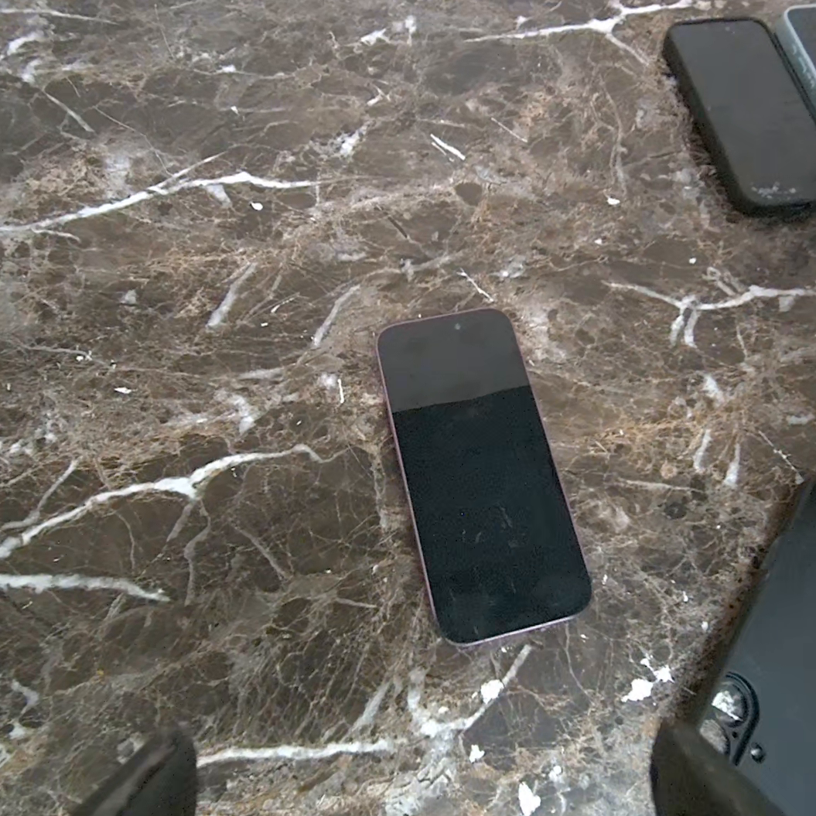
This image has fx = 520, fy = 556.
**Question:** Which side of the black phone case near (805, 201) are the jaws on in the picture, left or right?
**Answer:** left

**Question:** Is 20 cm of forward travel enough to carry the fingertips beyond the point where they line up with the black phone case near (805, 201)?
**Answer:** no

